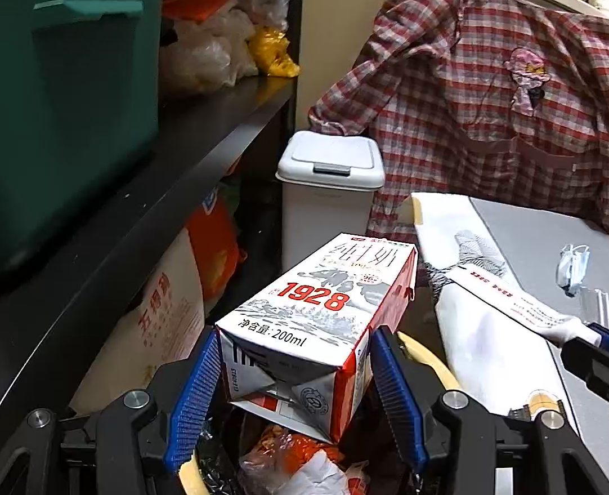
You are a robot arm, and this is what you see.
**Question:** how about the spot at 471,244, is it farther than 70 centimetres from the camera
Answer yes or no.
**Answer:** no

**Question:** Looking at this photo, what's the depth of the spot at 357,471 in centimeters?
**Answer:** I'd say 41.9 centimetres.

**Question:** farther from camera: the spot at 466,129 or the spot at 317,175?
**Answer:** The spot at 466,129 is more distant.

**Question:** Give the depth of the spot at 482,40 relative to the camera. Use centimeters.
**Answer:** 60.6 centimetres.

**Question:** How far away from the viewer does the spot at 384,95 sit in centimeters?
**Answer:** Somewhere near 69.9 centimetres.

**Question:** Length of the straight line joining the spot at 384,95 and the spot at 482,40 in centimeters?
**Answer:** About 27.7 centimetres.

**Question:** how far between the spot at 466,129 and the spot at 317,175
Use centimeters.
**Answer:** Best guess: 40.2 centimetres.

